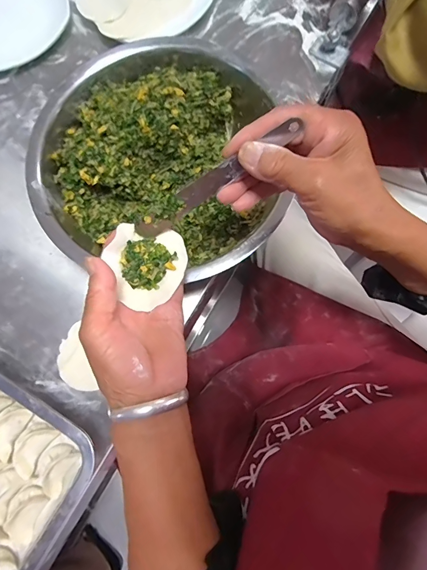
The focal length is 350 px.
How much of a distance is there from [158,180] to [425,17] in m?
0.319

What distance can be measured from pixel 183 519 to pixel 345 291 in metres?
0.344

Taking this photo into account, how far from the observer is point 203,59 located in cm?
42.0

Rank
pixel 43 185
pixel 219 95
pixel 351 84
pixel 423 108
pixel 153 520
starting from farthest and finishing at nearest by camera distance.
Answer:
1. pixel 351 84
2. pixel 423 108
3. pixel 219 95
4. pixel 43 185
5. pixel 153 520

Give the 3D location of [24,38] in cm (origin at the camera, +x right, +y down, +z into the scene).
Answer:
(-27.7, -36.2, 51.9)

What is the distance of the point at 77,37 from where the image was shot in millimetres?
517

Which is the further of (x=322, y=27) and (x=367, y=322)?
(x=322, y=27)

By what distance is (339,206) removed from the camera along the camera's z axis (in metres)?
0.232

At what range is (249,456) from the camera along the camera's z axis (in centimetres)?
35.3

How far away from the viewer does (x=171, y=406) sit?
10.15 inches

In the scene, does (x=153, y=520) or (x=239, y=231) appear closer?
(x=153, y=520)

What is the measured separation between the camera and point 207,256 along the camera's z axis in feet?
1.341

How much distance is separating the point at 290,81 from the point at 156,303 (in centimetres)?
37.7

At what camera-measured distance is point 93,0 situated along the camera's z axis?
50.3 cm

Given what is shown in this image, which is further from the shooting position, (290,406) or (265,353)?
(265,353)

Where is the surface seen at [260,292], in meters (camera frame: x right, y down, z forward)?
(0.077, 0.012, 0.583)

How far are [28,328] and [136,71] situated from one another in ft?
1.114

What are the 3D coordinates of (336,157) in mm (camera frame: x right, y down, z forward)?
(81, -84, 233)

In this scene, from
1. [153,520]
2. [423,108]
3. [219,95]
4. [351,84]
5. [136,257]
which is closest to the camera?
[153,520]

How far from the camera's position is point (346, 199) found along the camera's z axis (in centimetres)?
23.0

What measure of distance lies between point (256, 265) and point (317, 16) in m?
0.370

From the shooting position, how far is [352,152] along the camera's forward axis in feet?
0.764

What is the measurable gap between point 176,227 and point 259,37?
319 millimetres
